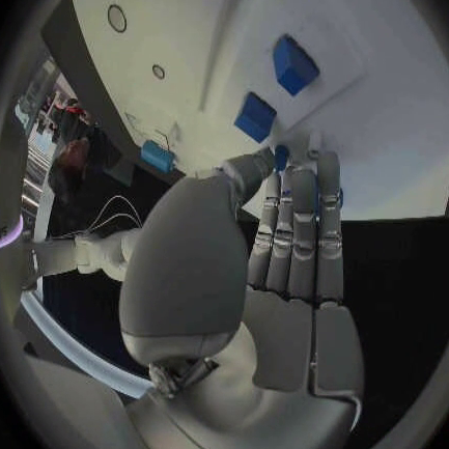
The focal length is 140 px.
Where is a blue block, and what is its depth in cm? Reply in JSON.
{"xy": [255, 118], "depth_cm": 7.7}
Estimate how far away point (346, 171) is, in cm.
10.1
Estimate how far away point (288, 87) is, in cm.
5.0
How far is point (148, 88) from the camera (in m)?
0.103
